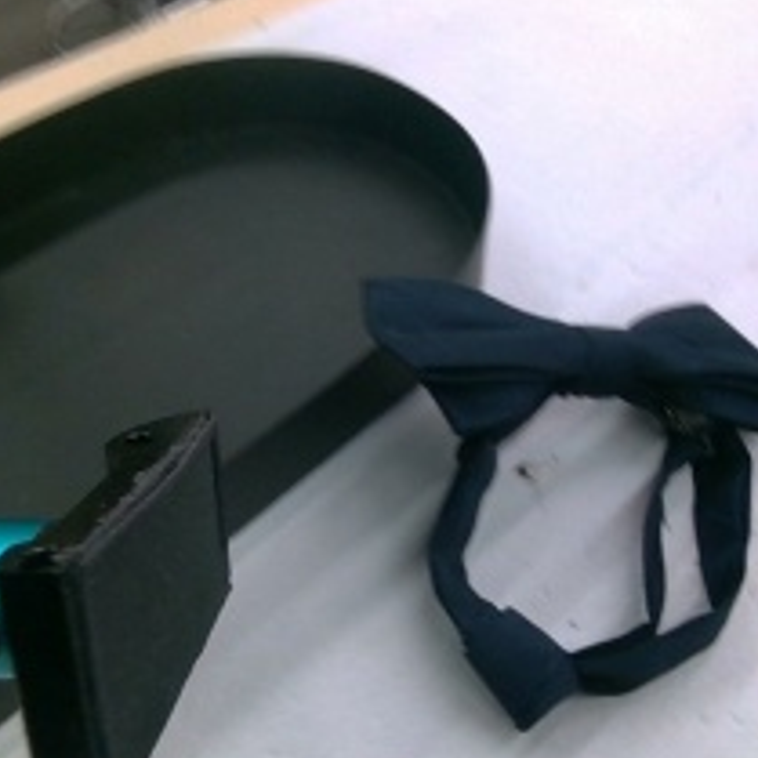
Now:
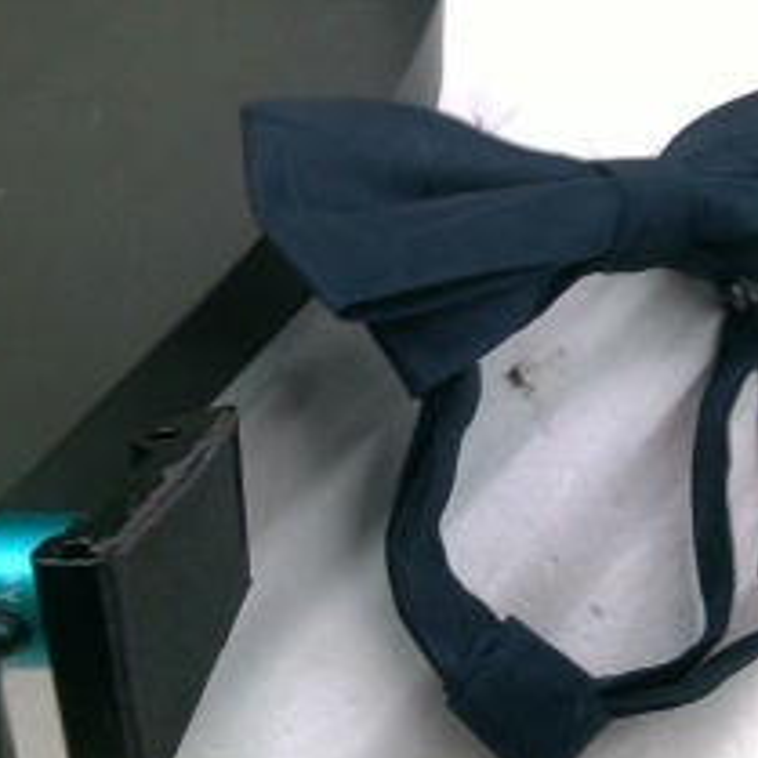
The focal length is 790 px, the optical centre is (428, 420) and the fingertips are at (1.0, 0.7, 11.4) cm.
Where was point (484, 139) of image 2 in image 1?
[505, 307]
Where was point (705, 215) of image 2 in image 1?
[644, 359]
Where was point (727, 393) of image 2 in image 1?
[666, 484]
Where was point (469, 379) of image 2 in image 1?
[490, 453]
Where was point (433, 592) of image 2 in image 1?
[459, 590]
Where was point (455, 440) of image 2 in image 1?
[478, 492]
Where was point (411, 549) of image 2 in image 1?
[445, 555]
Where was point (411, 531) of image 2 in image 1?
[446, 545]
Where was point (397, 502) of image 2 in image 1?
[437, 527]
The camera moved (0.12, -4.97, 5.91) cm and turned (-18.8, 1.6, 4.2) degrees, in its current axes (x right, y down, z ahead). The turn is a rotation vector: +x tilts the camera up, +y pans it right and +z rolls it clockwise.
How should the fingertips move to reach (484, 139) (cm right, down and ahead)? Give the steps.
In image 1: (505, 307)
Lens distortion: small
With the camera's turn undone = (505, 307) rotated by (18.8, -1.6, -4.2) degrees = (470, 14)
Shift in y = 14 - 139 = -125 px
Pixels from centre = 14 - 420 = -406 px
Depth = (focal length * move down - pixels from centre * move ahead) / shift = (790 * (-4.97) - (-406) * 5.91) / (-125) = (-3926.3 - (-2399.46)) / (-125) = -1526.84 / (-125) = 12.2 cm
Right of the camera = (x - centre x) * depth / focal length = (484 - 428) * 12.2 / 790 = 0.9 cm
Down from the camera = (y - centre y) * depth / focal length = (139 - 420) * 12.2 / 790 = -4.3 cm
Offset = (right, down, depth) - fingertips = (0.9, -4.3, 12.2) - (1.0, 0.7, 11.4) = (-0.1, -5.0, 0.8) cm
Is that point where the fingertips would close? no
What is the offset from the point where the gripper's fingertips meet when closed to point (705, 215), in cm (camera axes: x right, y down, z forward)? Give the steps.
In image 1: (644, 359)
Lens distortion: small
With the camera's turn undone = (644, 359) rotated by (18.8, -1.6, -4.2) degrees = (623, 66)
Shift in y = 66 - 215 = -149 px
Pixels from centre = 66 - 420 = -354 px
Depth = (focal length * move down - pixels from centre * move ahead) / shift = (790 * (-4.97) - (-354) * 5.91) / (-149) = (-3926.3 - (-2092.14)) / (-149) = -1834.16 / (-149) = 12.3 cm
Right of the camera = (x - centre x) * depth / focal length = (705 - 428) * 12.3 / 790 = 4.3 cm
Down from the camera = (y - centre y) * depth / focal length = (215 - 420) * 12.3 / 790 = -3.2 cm
Offset = (right, down, depth) - fingertips = (4.3, -3.2, 12.3) - (1.0, 0.7, 11.4) = (3.3, -3.9, 0.9) cm
Is that point where the fingertips would close? no
